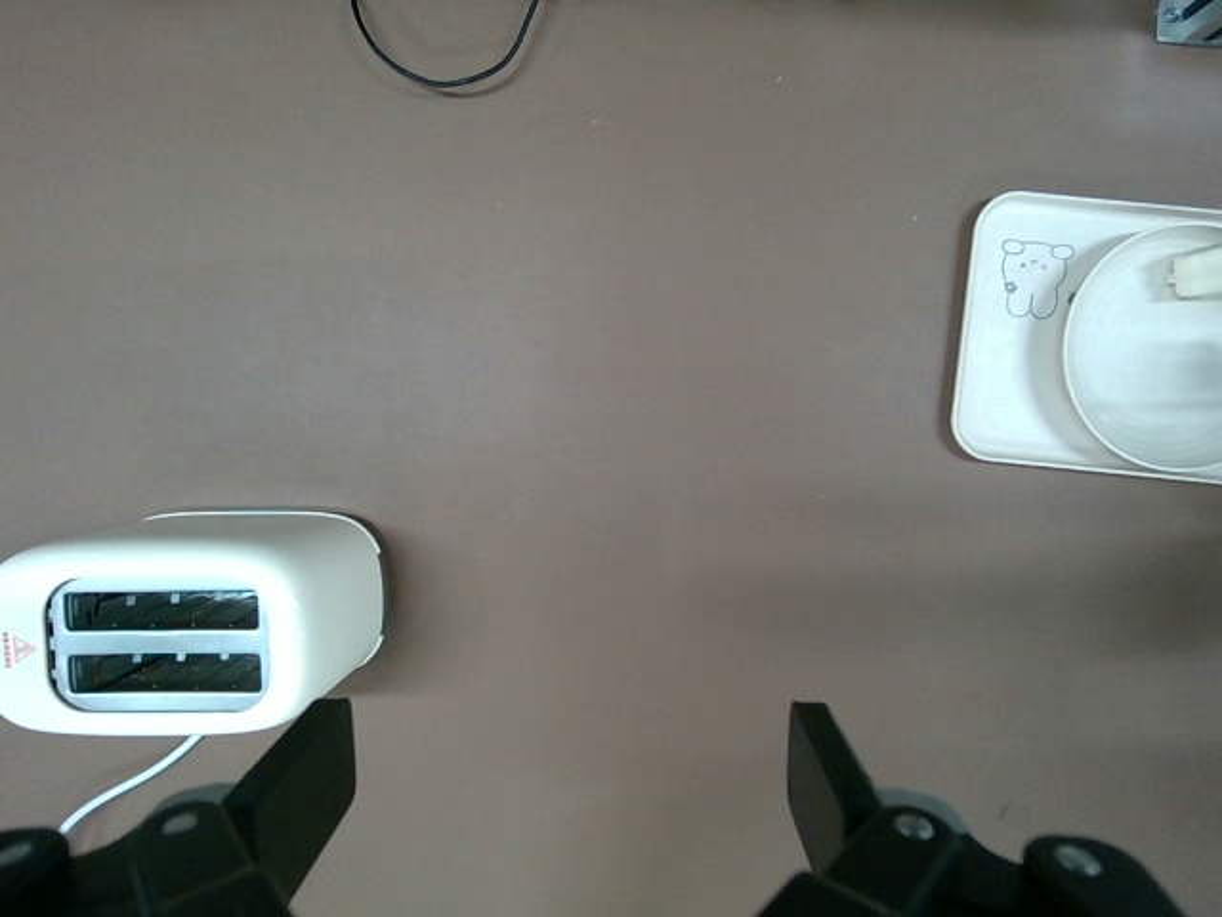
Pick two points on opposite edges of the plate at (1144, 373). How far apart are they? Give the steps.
True size ~ 19.2 cm
Edge pixels: (1142, 234), (1142, 467)
Size in the image = 467 - 234 = 233 px
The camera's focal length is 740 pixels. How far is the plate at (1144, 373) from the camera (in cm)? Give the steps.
Distance = focal length * true size / size in the image = 740 * 19.2 / 233 = 61.0 cm
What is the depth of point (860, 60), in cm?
60.9
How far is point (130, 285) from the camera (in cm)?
62.7
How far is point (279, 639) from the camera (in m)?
0.475
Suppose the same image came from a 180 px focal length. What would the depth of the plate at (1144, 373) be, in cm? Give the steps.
Distance = focal length * true size / size in the image = 180 * 19.2 / 233 = 14.8 cm
